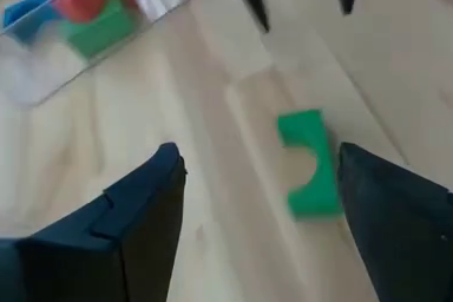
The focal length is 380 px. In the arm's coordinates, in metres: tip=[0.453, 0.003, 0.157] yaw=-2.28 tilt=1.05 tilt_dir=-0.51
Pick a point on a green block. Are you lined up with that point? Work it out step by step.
Green block: at (92, 37)
Where the gripper would land if it went straight down: (330, 279)
Error right in the image ≈ -0.175 m
Error up in the image ≈ 0.212 m
Image right, in the arm's axes = (cos(yaw), sin(yaw)) = (cos(-2.28), sin(-2.28)) = (-0.651, -0.759)
Image up, in the arm's axes = (-sin(yaw), cos(yaw)) = (0.759, -0.651)
Move = error right × image right + error up × image up = -0.175 × (-0.651, -0.759) + 0.212 × (0.759, -0.651) = (0.275, -0.005) m
Target = tip + move = (0.453, 0.003) + (0.275, -0.005) = (0.728, -0.002) m
Length of the move = √(0.275² + (-0.005)²) = 0.275 m
Lined up (within 0.02 m)? 0.275 ≥ 0.02, so no
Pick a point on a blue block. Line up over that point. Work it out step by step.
Blue block: at (26, 28)
Where the gripper would land if it went straight down: (330, 279)
Error right in the image ≈ -0.271 m
Error up in the image ≈ 0.259 m
Image right, in the arm's axes = (cos(yaw), sin(yaw)) = (cos(-2.28), sin(-2.28)) = (-0.651, -0.759)
Image up, in the arm's axes = (-sin(yaw), cos(yaw)) = (0.759, -0.651)
Move = error right × image right + error up × image up = -0.271 × (-0.651, -0.759) + 0.259 × (0.759, -0.651) = (0.373, 0.037) m
Target = tip + move = (0.453, 0.003) + (0.373, 0.037) = (0.826, 0.040) m
Length of the move = √(0.373² + 0.037²) = 0.375 m
Lined up already (within 0.02 m)? 0.375 ≥ 0.02, so no
